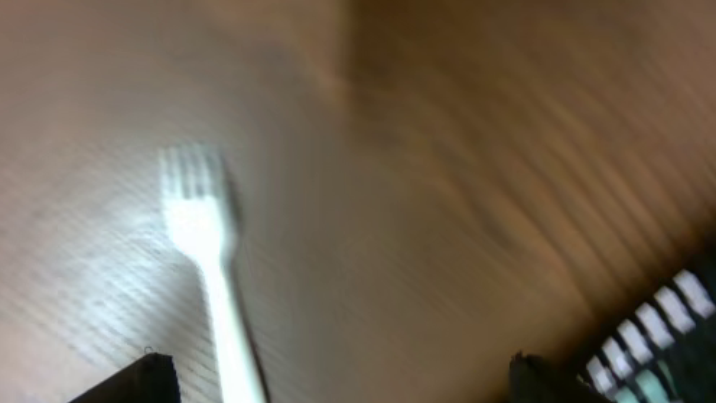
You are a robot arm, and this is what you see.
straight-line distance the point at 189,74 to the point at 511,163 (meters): 0.153
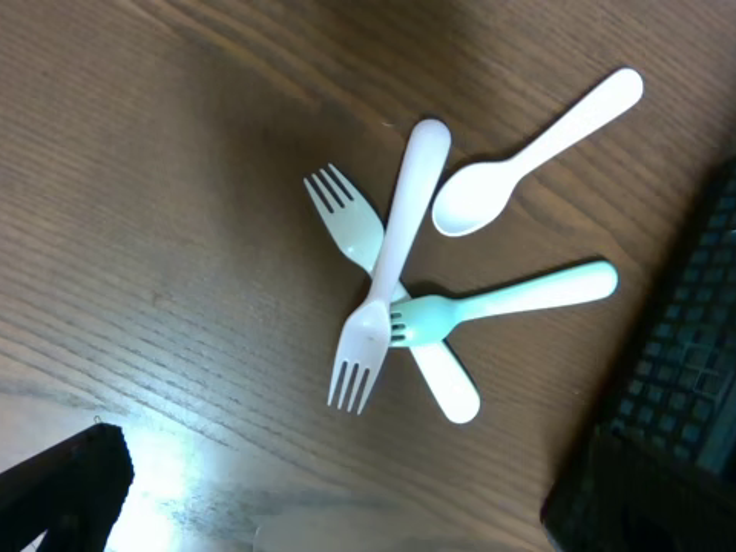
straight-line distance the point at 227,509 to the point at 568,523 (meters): 0.188
